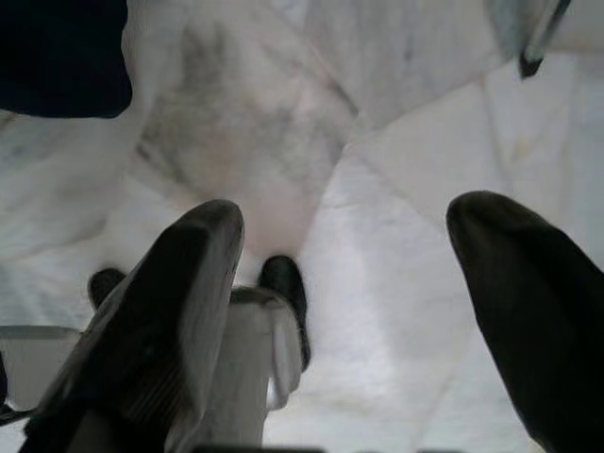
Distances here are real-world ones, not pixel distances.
spatial distance point (274, 284) to point (247, 105): 28.1 centimetres
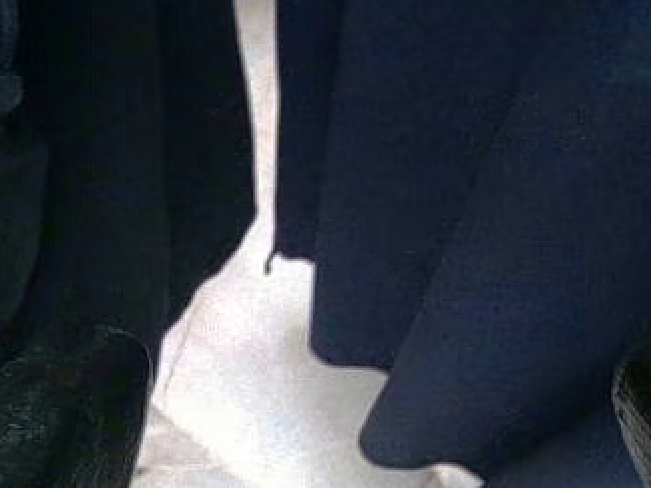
spatial distance point (100, 349) to point (66, 385): 1.2 centimetres
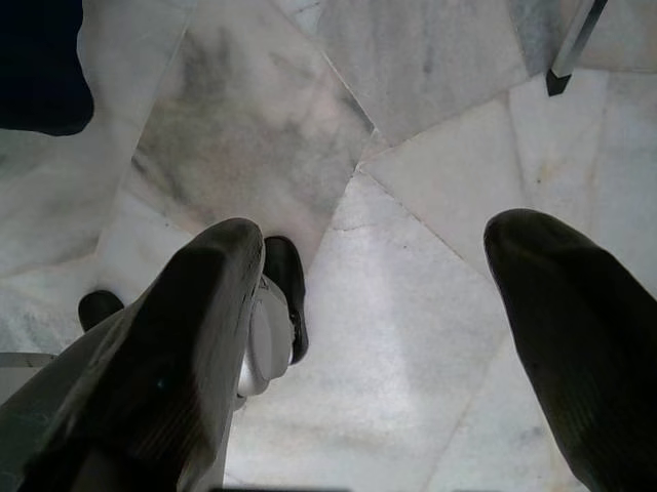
spatial distance point (345, 309) to point (16, 300): 49.0 centimetres
